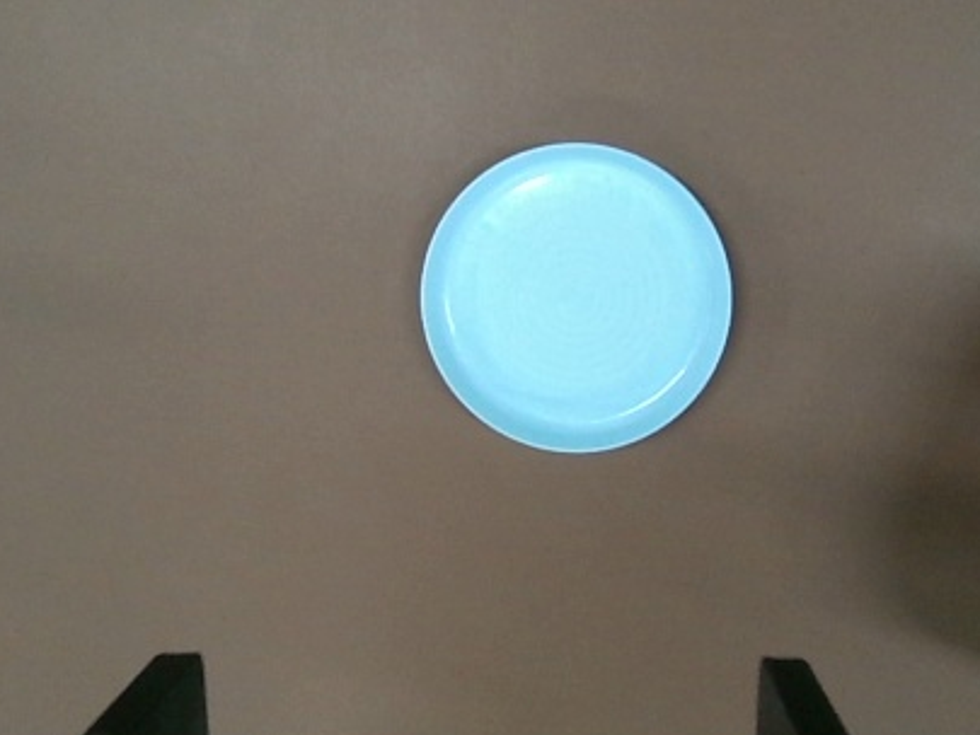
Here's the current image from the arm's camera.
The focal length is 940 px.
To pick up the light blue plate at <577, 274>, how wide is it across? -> 18.4 cm
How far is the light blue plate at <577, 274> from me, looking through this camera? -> 56.8 cm.
